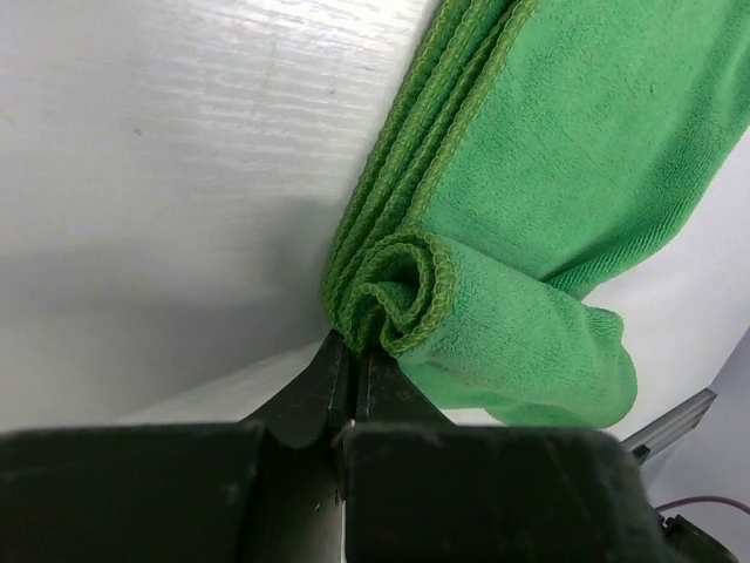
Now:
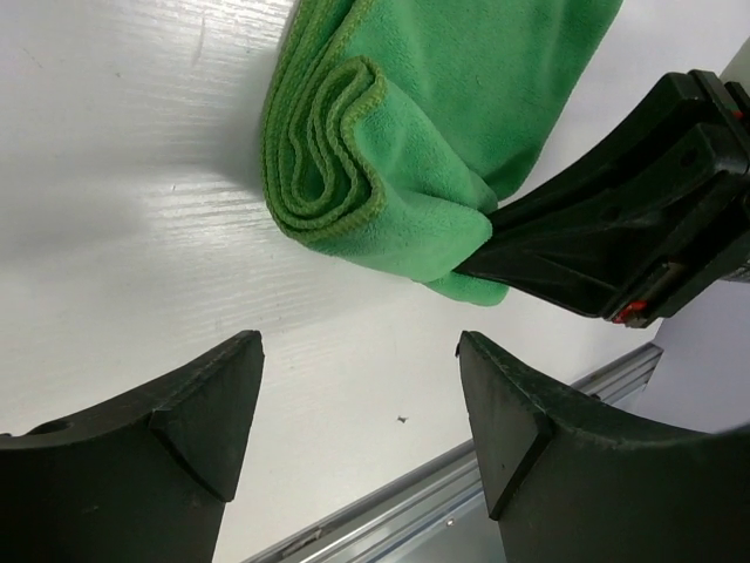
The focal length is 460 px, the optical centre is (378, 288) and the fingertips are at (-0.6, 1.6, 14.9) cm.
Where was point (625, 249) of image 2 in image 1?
out of view
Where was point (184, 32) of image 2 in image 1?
[242, 64]
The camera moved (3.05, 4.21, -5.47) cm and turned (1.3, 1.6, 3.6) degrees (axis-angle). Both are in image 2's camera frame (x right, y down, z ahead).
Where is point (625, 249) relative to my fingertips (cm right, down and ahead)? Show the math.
Match in image 1: out of view, so can't triangulate
Depth by eye ≈ 20.5 cm
Right of the camera = (x - centre x) * depth / focal length = (625 - 378) * 20.5 / 460 = 11.0 cm
Down from the camera = (y - centre y) * depth / focal length = (249 - 288) * 20.5 / 460 = -1.7 cm
From the fingertips = (right, down, depth) - fingertips = (11.0, -1.7, 20.5) - (-0.6, 1.6, 14.9) = (11.6, -3.3, 5.6) cm
Is that point where the fingertips would close? no
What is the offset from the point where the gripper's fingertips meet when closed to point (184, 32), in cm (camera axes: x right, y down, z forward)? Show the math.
Match in image 1: (242, 64)
Lens distortion: small
Without the rotation = (242, 64) rotated by (-1.3, -1.6, -3.6) degrees = (216, 84)
Disparity in y = 84 - 32 = 52 px
Pixels from centre = 84 - 288 = -204 px
Depth = (focal length * move down - pixels from centre * move ahead) / disparity = (460 * 4.21 - (-204) * (-5.47)) / 52 = (1936.6 - 1115.88) / 52 = 820.72 / 52 = 15.8 cm
Right of the camera = (x - centre x) * depth / focal length = (184 - 378) * 15.8 / 460 = -6.7 cm
Down from the camera = (y - centre y) * depth / focal length = (32 - 288) * 15.8 / 460 = -8.8 cm
From the fingertips = (right, down, depth) - fingertips = (-6.7, -8.8, 15.8) - (-0.6, 1.6, 14.9) = (-6.1, -10.4, 0.9) cm
Is that point where the fingertips would close? no
